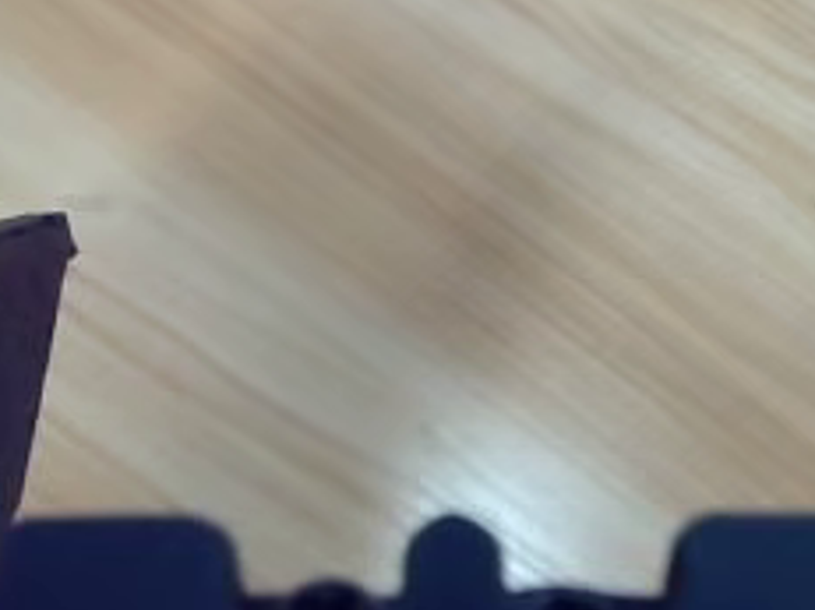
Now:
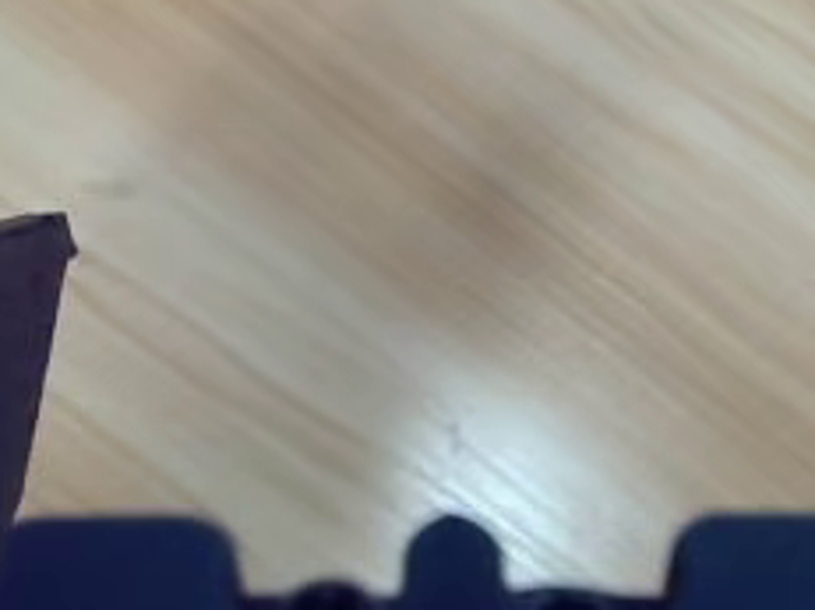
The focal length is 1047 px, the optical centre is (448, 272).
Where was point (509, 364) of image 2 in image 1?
[485, 367]
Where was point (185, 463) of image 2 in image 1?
[169, 471]
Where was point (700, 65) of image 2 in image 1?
[661, 76]
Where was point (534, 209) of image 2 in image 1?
[505, 217]
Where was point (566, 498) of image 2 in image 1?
[544, 498]
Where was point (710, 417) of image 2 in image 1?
[683, 415]
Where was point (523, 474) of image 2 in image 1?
[501, 474]
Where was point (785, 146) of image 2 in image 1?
[745, 151]
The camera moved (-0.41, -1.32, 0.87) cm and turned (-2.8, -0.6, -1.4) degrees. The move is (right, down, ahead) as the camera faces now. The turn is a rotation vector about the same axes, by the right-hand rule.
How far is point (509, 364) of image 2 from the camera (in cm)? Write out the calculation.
Same point in image 1: (485, 367)
Lens distortion: small
With the camera's turn undone = (485, 367) rotated by (2.8, 0.6, 1.4) degrees = (494, 317)
Disparity in y = 317 - 364 = -47 px
Pixels from centre = 317 - 272 = 45 px
Depth = (focal length * move down - pixels from centre * move ahead) / disparity = (1047 * (-1.32) - 45 * 0.87) / (-47) = (-1382.04 - 39.15) / (-47) = -1421.19 / (-47) = 30.2 cm
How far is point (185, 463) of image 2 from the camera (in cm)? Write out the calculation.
Same point in image 1: (169, 471)
Lens distortion: small
With the camera's turn undone = (169, 471) rotated by (2.8, 0.6, 1.4) degrees = (179, 411)
Disparity in y = 411 - 463 = -52 px
Pixels from centre = 411 - 272 = 139 px
Depth = (focal length * move down - pixels from centre * move ahead) / disparity = (1047 * (-1.32) - 139 * 0.87) / (-52) = (-1382.04 - 120.93) / (-52) = -1502.97 / (-52) = 28.9 cm
